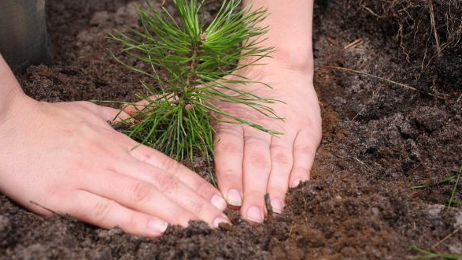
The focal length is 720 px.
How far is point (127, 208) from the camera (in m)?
0.441
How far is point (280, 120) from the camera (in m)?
0.505
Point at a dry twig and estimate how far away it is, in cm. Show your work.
Position in the image: (390, 81)
Endpoints: (327, 65), (445, 97)
Apparent size = √((445 − 327)² + (97 − 65)²) = 122 px
Real size ≈ 9.0 cm
Depth = focal length × real size / apparent size = 720 × 9.0 / 122 = 53.1 cm
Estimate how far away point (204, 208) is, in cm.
44.4
